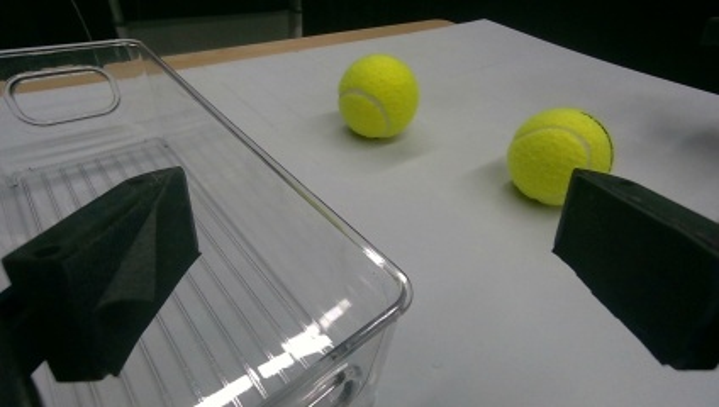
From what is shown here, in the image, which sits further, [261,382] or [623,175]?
[623,175]

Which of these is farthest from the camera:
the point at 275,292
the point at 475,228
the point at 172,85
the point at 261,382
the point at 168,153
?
the point at 168,153

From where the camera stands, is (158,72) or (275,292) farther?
(158,72)

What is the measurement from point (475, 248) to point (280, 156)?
0.513ft

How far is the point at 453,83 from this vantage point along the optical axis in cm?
43.0

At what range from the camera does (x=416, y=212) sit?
0.805 ft

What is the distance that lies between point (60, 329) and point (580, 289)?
0.23 m

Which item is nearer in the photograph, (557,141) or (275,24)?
(557,141)

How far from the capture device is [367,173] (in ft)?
0.90

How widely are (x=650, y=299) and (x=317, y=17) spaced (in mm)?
1593

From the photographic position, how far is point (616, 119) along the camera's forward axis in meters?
0.40

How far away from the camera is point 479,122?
0.36 meters

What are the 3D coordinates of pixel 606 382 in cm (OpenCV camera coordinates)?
(11.2, 8.1, 16.5)

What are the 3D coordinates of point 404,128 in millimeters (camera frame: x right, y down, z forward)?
(39, -62, 304)

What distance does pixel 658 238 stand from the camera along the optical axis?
0.06m

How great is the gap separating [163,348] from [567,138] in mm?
248

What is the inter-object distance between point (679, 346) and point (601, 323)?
0.501 ft

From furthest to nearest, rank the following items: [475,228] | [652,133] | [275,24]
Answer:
[275,24]
[652,133]
[475,228]

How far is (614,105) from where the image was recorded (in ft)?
1.40

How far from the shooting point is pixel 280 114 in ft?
1.10

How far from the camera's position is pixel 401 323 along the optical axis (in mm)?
180

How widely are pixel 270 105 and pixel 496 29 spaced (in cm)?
50.2

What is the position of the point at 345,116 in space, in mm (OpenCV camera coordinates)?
(-10, -69, 293)
